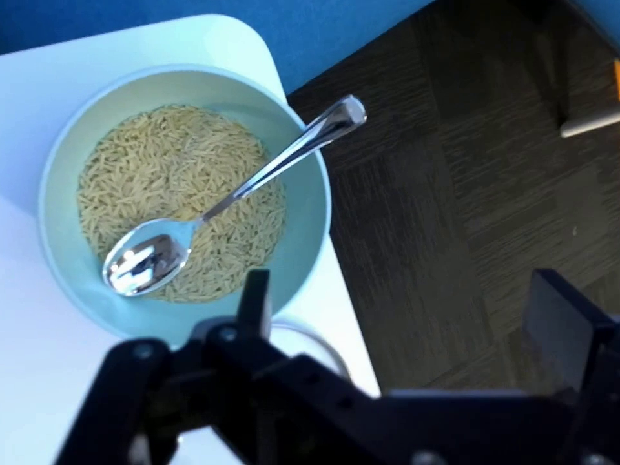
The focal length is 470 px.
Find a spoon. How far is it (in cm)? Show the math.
Pixel: (147, 257)
Edge pixels: (107, 284), (365, 112)
Size in pixels = sqrt((365 - 107)^2 + (284 - 112)^2) = 310 px
Real size ≈ 16.8 cm
Distance from the camera = focal length * real size / size in pixels = 470 * 16.8 / 310 = 25.5 cm
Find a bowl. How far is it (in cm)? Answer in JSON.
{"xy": [199, 86], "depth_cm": 25.6}
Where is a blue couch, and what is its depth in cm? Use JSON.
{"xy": [314, 31], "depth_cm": 53.8}
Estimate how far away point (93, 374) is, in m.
0.313
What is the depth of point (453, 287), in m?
1.222
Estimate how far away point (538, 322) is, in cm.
15.1
